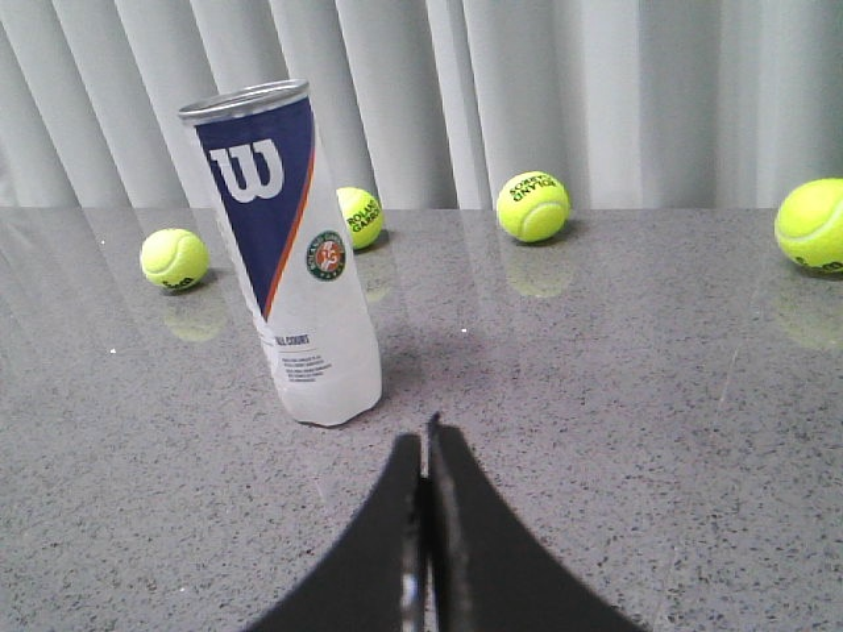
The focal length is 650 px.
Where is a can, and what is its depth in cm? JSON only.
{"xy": [253, 134], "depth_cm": 32.3}
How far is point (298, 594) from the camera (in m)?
0.068
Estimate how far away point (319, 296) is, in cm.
37.6
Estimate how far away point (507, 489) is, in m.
0.347
